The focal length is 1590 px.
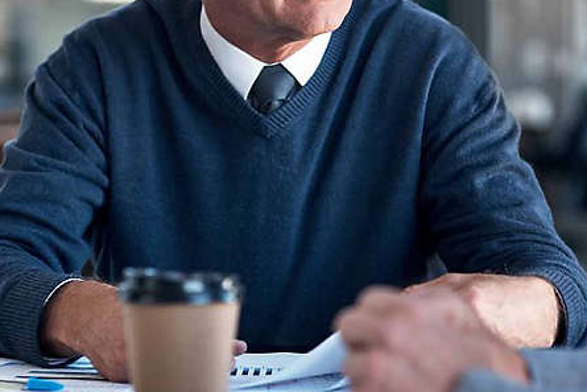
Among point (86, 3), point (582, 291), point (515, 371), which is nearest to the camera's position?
point (515, 371)

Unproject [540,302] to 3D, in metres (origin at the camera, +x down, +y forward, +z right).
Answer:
(0.11, 1.62, 0.25)

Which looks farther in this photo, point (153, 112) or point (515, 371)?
point (153, 112)

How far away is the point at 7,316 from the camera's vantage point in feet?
5.21

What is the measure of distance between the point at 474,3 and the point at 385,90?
3.87 feet

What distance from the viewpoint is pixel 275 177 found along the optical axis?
199 centimetres

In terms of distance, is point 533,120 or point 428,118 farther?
point 533,120

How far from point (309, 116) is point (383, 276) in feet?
0.73

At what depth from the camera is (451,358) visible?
3.30 ft

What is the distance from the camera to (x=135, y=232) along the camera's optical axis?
1990mm

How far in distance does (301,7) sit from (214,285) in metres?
0.92

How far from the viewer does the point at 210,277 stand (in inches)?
43.6

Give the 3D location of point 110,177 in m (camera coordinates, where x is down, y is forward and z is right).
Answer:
(-0.02, 1.99, -0.23)

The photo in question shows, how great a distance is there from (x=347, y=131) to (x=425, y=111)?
101mm

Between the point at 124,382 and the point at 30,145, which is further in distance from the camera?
the point at 30,145

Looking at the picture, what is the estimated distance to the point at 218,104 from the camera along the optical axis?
6.64ft

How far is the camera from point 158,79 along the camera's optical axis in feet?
6.72

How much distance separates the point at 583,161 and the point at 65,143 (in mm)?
7174

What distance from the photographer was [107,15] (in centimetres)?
211

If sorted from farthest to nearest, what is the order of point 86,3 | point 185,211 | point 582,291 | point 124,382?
point 86,3 → point 185,211 → point 582,291 → point 124,382

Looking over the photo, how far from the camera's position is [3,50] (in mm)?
13978

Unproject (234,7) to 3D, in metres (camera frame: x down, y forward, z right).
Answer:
(-0.24, 2.05, -0.08)

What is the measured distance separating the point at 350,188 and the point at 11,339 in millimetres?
563
